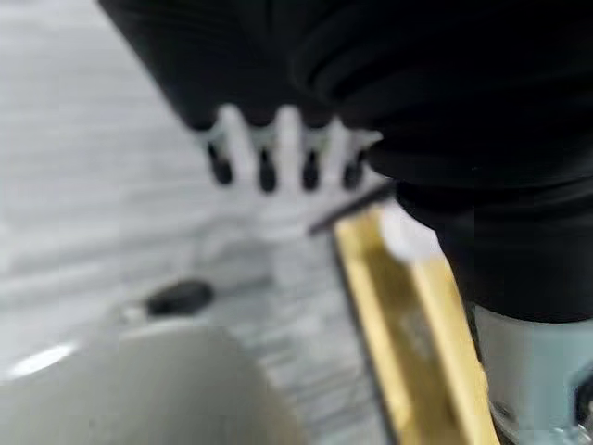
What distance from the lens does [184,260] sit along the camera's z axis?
58.4cm

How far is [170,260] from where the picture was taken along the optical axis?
57.5 cm

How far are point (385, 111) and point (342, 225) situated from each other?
55.3 centimetres

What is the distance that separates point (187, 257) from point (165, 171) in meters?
0.184

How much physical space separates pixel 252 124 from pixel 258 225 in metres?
0.538

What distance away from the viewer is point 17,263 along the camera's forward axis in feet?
1.633

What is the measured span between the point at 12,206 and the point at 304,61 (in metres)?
0.676

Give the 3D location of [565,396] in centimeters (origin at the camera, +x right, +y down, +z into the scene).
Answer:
(12.6, 7.6, 13.8)

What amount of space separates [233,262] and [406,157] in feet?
1.870

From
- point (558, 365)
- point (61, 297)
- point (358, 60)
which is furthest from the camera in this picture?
point (61, 297)

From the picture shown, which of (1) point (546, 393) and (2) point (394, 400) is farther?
(2) point (394, 400)

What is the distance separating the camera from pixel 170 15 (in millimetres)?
68

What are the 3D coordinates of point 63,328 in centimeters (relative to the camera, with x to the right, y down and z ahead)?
(-41.3, 15.4, 50.1)

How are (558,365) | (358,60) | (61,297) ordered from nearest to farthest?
(358,60) → (558,365) → (61,297)

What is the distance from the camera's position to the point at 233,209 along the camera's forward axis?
2.081ft

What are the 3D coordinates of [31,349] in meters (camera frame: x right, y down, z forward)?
(-0.451, 0.183, 0.481)

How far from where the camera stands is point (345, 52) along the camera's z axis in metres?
0.064

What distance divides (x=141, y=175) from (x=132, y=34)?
23.29 inches

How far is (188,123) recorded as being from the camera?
0.111 m

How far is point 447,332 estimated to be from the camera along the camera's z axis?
41.9 centimetres

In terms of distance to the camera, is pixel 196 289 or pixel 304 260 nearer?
pixel 196 289

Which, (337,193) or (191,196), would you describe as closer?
(191,196)

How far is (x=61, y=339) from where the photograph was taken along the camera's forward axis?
1.631ft
